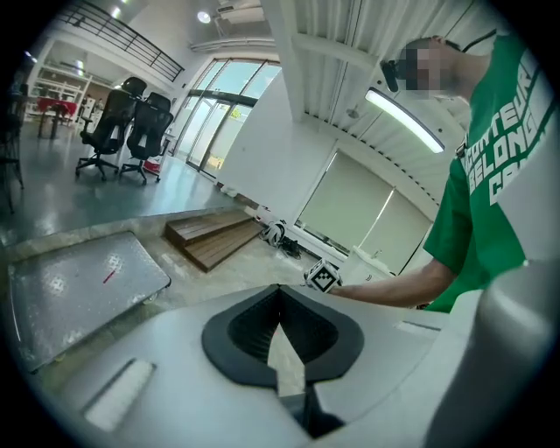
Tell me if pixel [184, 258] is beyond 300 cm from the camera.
No.
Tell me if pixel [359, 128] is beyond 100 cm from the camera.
Yes.
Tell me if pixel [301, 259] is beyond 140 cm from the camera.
Yes.
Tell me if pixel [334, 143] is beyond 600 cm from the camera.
No.
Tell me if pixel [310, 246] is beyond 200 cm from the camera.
Yes.
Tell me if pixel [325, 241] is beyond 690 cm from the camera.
No.
